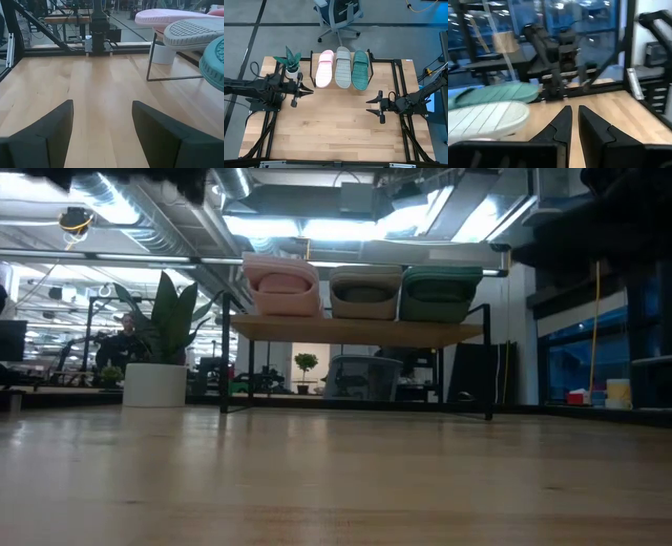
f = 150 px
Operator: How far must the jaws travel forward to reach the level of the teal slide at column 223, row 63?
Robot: 0.027 m.
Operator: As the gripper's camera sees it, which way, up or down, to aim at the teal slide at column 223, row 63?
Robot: Go up.
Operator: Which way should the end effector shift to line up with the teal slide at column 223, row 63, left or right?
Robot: I'd say right.
